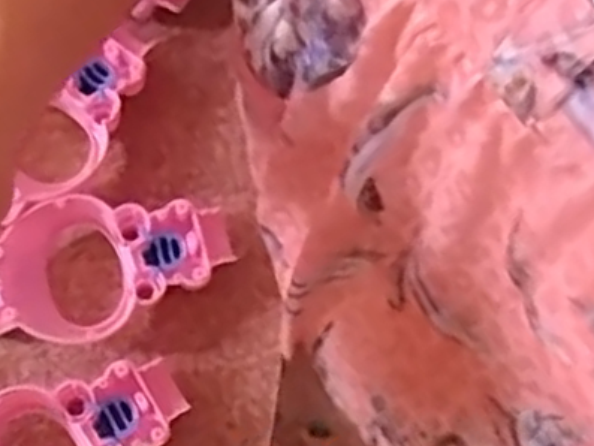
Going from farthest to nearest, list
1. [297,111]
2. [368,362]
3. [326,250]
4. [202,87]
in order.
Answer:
[202,87] > [368,362] > [326,250] > [297,111]

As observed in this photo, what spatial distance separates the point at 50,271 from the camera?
385mm

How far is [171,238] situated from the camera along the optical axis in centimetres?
37.7

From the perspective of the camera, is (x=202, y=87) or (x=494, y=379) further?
(x=202, y=87)

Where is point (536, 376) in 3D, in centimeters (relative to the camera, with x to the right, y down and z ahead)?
(7.5, 4.9, 29.9)

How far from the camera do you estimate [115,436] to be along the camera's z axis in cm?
34.7

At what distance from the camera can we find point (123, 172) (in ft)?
1.305

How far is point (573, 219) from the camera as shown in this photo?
0.797 feet

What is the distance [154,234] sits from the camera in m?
0.375

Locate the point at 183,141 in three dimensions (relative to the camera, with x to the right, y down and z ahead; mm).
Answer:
(-51, -36, 406)

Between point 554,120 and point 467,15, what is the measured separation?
33mm

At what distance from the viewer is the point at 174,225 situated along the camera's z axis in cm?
37.7

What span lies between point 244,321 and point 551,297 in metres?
0.153

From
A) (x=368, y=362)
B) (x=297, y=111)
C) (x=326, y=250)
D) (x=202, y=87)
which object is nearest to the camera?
(x=297, y=111)

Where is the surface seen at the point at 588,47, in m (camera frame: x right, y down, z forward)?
(0.062, -0.038, 0.210)

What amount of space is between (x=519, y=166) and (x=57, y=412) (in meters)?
0.204

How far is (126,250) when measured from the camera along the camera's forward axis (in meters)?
0.373

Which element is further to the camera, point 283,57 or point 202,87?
point 202,87

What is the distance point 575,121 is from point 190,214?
184mm

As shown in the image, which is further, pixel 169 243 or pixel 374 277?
pixel 169 243

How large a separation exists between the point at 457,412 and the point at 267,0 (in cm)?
15.8

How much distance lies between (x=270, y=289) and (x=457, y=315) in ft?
0.330

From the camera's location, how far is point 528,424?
0.308 meters
